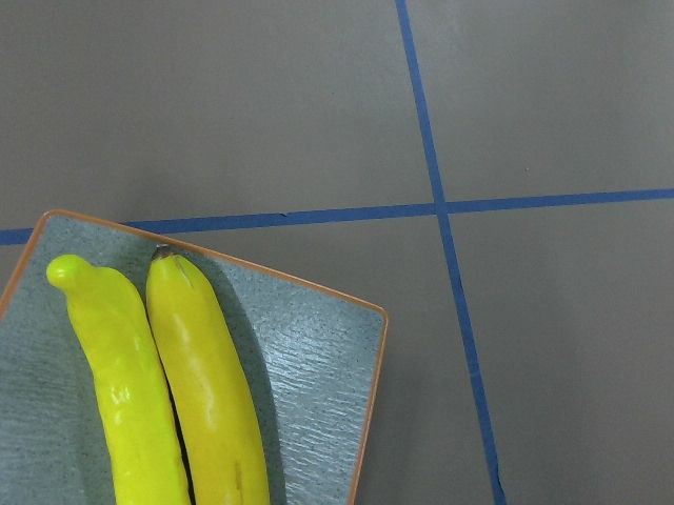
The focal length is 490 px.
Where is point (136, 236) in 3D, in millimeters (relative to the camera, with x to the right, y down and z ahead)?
(-115, -10, 280)

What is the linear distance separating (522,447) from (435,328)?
4.64 inches

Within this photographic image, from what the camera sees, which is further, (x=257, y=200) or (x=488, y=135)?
(x=488, y=135)

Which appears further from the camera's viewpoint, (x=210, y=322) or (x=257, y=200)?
(x=257, y=200)

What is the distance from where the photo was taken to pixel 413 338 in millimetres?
382

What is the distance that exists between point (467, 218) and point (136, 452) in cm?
30.6

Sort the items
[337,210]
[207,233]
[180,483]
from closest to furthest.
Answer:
[180,483] < [207,233] < [337,210]

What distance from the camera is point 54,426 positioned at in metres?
0.255

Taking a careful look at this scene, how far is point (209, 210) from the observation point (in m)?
0.356

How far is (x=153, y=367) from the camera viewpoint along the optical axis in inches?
9.94

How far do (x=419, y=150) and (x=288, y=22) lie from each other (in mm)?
155

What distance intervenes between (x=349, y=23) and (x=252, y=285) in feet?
0.869

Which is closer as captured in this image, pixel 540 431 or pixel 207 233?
pixel 207 233

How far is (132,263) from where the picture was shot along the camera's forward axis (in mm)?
277

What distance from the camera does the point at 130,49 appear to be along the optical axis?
14.39 inches

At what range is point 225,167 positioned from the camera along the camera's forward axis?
1.204ft

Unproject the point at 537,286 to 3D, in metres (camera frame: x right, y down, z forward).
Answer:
(0.175, 0.028, 0.427)

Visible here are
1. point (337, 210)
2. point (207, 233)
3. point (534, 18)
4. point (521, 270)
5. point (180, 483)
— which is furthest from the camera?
point (534, 18)

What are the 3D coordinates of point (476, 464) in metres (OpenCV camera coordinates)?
(0.107, 0.161, 0.375)

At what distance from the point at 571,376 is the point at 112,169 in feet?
1.314

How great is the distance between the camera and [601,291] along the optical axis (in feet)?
1.464

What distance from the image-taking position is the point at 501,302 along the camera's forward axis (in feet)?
1.355

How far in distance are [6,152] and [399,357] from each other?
0.311 meters
